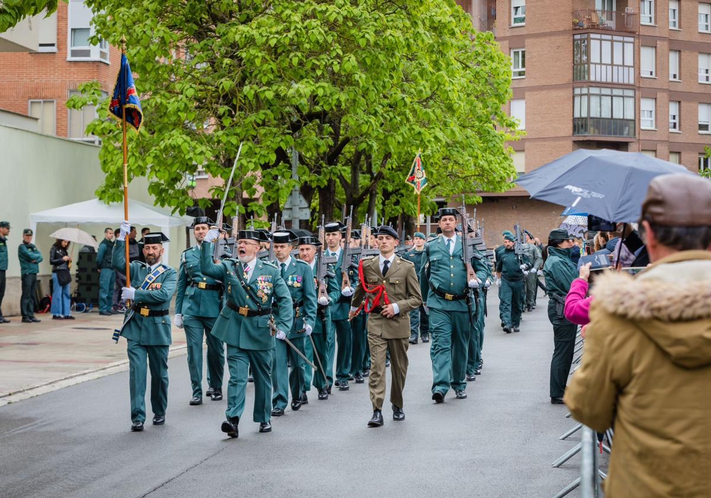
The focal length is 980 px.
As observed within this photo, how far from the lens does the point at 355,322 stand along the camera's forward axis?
1320 cm

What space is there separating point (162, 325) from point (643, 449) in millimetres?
7299

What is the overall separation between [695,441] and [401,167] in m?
28.8

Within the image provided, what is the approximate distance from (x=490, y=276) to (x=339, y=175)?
405 inches

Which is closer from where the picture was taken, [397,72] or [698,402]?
[698,402]

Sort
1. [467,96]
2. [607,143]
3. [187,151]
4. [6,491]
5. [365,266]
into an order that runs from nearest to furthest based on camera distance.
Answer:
[6,491], [365,266], [187,151], [467,96], [607,143]

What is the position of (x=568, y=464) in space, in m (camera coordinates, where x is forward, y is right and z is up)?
(7.86, 1.71, -1.73)

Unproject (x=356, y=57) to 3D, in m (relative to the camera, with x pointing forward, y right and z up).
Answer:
(21.09, 0.03, 4.13)

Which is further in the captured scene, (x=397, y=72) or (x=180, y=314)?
(x=397, y=72)

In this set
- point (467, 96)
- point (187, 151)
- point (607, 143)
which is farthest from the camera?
point (607, 143)

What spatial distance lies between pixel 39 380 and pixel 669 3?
5192cm

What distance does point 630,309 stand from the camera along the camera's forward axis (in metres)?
2.83

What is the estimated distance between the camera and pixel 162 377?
32.1 feet

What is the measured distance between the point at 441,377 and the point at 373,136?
37.0ft

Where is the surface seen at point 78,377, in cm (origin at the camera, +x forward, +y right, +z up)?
(1346, -381, -176)

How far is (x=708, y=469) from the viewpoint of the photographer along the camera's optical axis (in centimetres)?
290

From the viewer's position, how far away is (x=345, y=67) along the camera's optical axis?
20.0 m

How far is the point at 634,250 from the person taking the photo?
6.29m

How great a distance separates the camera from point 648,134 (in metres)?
56.3

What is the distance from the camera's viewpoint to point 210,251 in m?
9.23

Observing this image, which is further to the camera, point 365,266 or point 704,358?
point 365,266

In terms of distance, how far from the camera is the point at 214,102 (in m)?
21.8

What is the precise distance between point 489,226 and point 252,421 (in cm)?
4806
